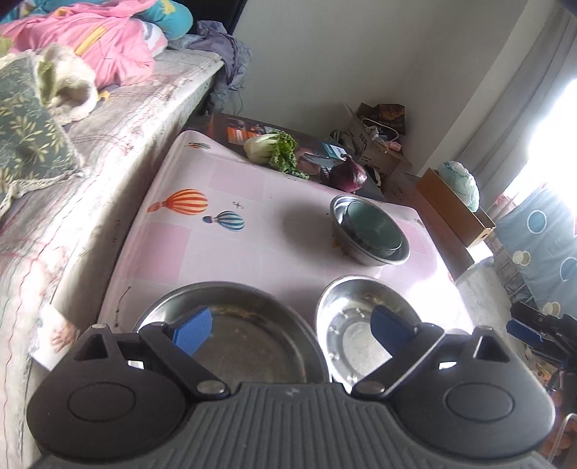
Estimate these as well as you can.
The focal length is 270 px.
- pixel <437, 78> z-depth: 1354 millimetres
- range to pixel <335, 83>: 1631 millimetres
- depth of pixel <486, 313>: 1491 millimetres
